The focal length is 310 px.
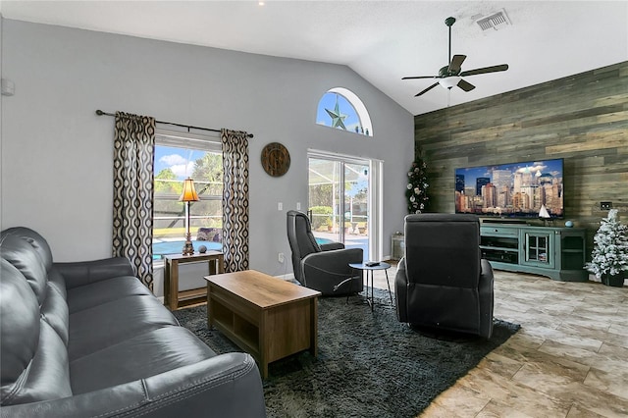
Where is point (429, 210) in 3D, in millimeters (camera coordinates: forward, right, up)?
(6773, 2488, -32)

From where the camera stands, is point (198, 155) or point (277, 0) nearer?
point (277, 0)

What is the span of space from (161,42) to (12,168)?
1996mm

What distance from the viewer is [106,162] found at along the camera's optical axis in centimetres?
332

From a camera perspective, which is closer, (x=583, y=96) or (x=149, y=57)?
(x=149, y=57)

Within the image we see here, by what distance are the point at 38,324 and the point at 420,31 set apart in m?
4.97

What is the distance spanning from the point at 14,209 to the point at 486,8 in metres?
5.46

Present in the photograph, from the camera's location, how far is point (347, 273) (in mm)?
3826

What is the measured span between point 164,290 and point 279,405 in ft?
8.06

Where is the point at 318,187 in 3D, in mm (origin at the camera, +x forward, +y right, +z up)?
(5363, 75, 361)

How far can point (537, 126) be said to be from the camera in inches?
211

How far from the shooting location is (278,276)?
4648 millimetres

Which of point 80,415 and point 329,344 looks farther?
point 329,344

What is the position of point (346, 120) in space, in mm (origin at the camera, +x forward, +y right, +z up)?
(5797, 607, 1640)

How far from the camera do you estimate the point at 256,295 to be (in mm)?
2309

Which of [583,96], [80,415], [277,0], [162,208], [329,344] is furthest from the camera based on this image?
[583,96]

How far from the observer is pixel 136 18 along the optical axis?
308cm

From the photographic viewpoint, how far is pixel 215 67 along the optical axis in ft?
13.3

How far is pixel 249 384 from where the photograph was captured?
0.99 metres

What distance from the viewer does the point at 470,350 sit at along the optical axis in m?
2.46

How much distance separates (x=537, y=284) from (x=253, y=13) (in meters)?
5.19

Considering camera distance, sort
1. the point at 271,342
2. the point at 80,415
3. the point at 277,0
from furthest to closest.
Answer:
the point at 277,0, the point at 271,342, the point at 80,415

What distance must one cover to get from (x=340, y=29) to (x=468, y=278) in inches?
133
